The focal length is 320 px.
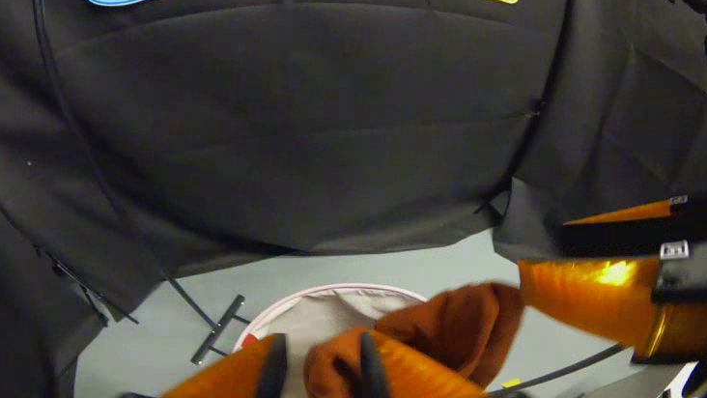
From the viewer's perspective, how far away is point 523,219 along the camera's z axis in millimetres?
1110

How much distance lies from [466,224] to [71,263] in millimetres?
1414

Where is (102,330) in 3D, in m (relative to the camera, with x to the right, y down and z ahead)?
(-0.921, 0.578, 0.771)

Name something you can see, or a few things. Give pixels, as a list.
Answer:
- white laundry hamper (309, 303)
- clothes (449, 329)

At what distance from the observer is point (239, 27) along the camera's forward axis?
455 mm

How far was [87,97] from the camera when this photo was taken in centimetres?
43.0

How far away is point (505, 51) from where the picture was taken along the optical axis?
66.2 cm

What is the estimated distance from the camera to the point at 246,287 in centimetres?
95.0

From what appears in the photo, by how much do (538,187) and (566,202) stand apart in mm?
138

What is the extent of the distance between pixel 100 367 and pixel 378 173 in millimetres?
1230

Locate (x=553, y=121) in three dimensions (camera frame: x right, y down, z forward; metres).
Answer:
(0.711, -0.300, 0.888)

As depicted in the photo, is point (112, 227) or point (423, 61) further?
point (112, 227)

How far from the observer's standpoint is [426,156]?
83.3cm

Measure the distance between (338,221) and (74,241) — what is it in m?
0.847

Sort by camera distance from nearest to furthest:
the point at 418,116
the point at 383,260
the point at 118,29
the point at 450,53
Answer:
1. the point at 118,29
2. the point at 450,53
3. the point at 418,116
4. the point at 383,260

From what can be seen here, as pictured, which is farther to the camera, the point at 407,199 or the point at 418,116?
the point at 407,199

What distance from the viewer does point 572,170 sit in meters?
0.914

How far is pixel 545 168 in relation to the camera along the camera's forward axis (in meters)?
1.003
